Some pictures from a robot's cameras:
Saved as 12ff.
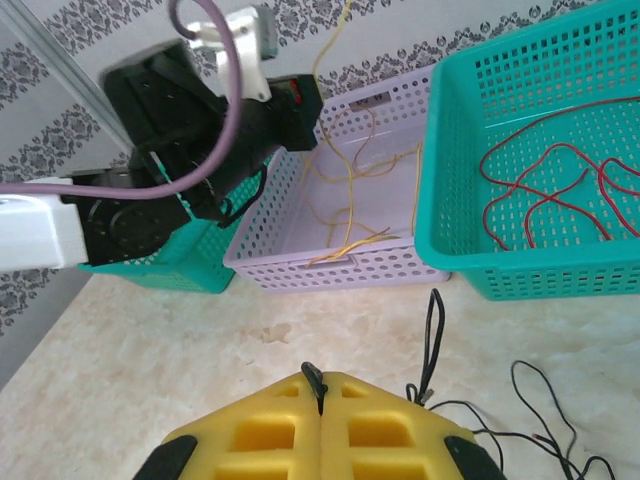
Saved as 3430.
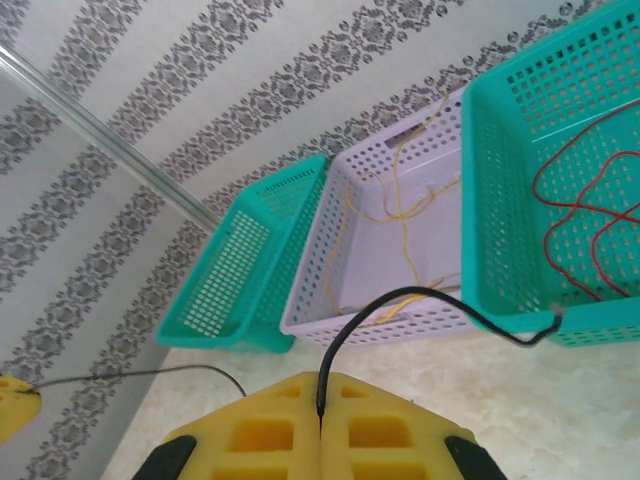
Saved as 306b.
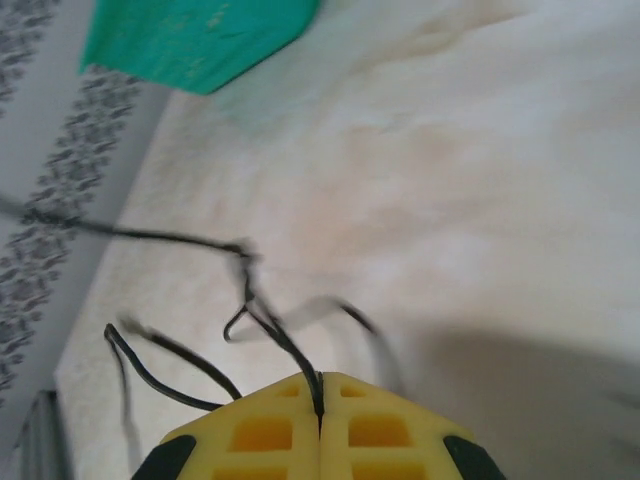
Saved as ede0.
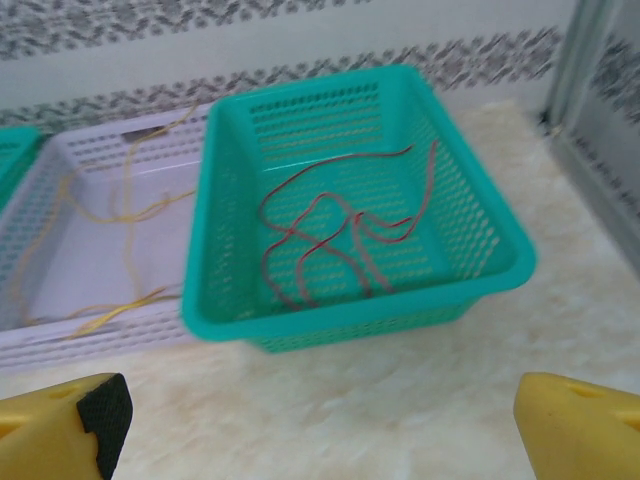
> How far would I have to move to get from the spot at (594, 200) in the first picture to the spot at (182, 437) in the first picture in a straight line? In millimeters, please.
440 millimetres
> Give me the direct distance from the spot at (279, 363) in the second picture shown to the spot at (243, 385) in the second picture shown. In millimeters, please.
74 millimetres
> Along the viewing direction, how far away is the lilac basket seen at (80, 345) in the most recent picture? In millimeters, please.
359 millimetres
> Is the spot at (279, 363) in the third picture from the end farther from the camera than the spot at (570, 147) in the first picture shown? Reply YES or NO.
YES
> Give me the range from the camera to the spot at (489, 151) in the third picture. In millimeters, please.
111 millimetres
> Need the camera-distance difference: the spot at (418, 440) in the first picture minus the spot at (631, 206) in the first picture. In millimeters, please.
-300 millimetres
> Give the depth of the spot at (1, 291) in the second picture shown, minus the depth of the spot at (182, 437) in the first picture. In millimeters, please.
639 millimetres
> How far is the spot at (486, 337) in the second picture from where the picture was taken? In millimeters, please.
381 millimetres
